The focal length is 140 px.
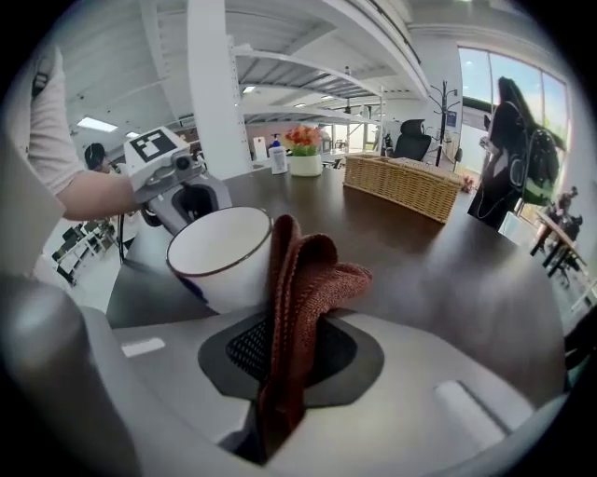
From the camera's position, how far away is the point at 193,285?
0.066 metres

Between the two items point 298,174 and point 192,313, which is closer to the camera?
point 192,313

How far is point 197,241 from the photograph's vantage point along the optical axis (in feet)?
0.302

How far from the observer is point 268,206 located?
34.1 centimetres

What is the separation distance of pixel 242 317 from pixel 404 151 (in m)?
1.614

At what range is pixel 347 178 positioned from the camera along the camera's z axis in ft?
1.342

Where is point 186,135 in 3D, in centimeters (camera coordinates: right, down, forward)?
(-383.0, -340.0, 346.9)

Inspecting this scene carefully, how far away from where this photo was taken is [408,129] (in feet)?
2.999

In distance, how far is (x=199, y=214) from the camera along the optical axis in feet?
0.603

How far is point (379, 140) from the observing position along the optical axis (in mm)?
1688

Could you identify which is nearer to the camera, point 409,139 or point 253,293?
point 253,293

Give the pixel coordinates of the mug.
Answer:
(219,265)

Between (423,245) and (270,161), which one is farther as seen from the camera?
(270,161)

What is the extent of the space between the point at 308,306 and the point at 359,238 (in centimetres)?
17.9

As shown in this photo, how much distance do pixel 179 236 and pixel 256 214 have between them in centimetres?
6.4

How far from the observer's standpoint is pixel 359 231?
9.30 inches

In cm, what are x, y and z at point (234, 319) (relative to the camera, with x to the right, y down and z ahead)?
(-3.8, 5.2, 7.3)

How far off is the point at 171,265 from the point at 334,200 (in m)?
0.337
